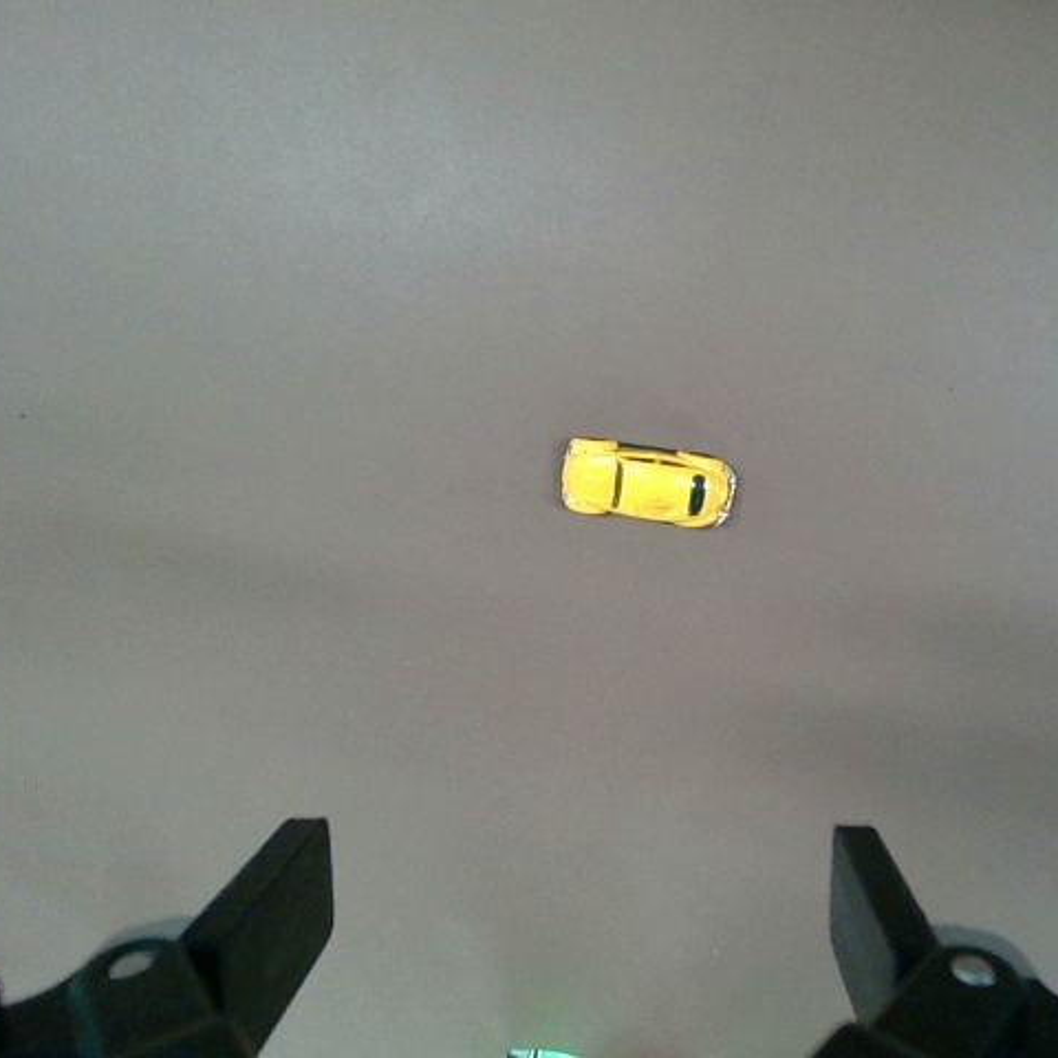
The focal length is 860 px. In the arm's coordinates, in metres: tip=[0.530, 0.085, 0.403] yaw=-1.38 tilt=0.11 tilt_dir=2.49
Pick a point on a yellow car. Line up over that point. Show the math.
Yellow car: pixel (671, 486)
Going straight down, the gripper lands at: (668, 516)
Offset right in the picture ≈ 0.002 m
Offset up in the picture ≈ 0.020 m
Picture right, in the arm's axes = (cos(yaw), sin(yaw)) = (cos(-1.38), sin(-1.38)) = (0.190, -0.982)
Picture up, in the arm's axes = (-sin(yaw), cos(yaw)) = (0.982, 0.190)
Move = offset right · picture right + offset up · picture up = 0.002 · (0.190, -0.982) + 0.020 · (0.982, 0.190) = (0.020, 0.002) m
Target = tip + move = (0.530, 0.085) + (0.020, 0.002) = (0.550, 0.087) m
Distance to move = √(0.020² + 0.002²) = 0.02010 m
Lined up already (within 0.02 m)? 0.02010 ≥ 0.02, so no
